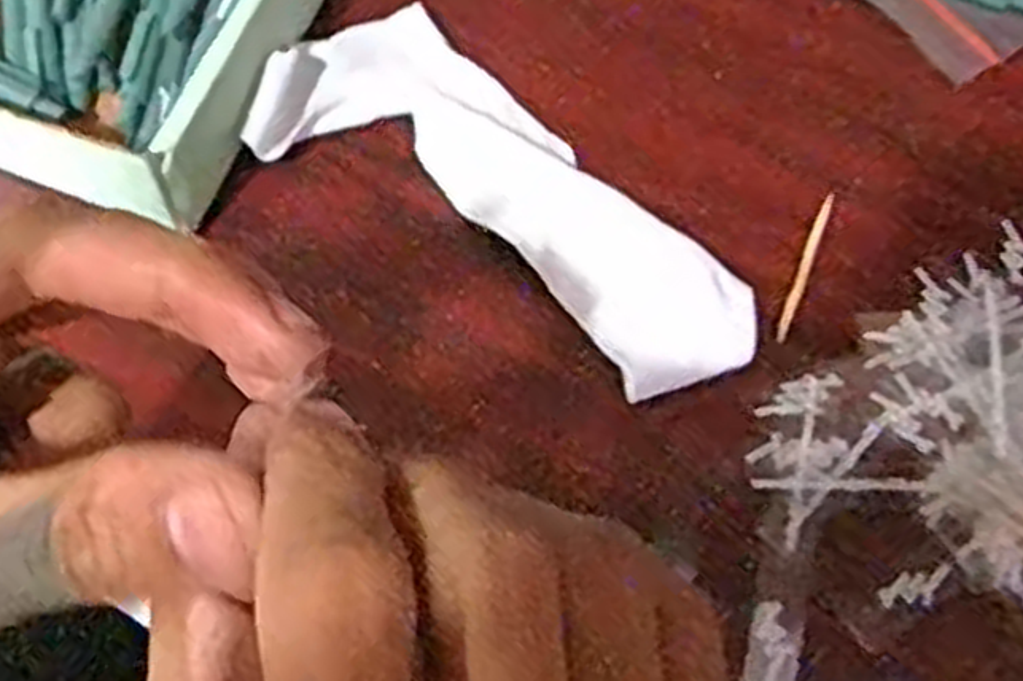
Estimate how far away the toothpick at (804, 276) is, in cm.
40.7
